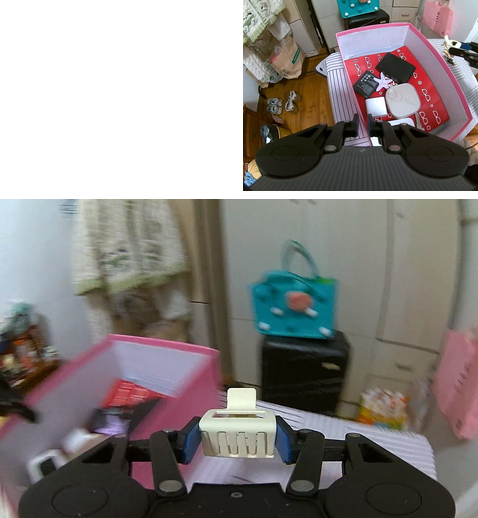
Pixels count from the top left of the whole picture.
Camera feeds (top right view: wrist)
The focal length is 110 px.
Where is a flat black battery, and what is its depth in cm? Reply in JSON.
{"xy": [365, 85], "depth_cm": 26.7}
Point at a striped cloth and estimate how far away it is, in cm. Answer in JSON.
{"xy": [337, 82], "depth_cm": 29.2}
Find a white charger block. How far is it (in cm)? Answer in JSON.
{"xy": [376, 105], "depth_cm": 23.2}
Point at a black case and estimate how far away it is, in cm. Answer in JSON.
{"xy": [396, 68], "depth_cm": 26.4}
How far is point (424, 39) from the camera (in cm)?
22.0
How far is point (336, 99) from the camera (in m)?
0.273
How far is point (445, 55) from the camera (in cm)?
32.9
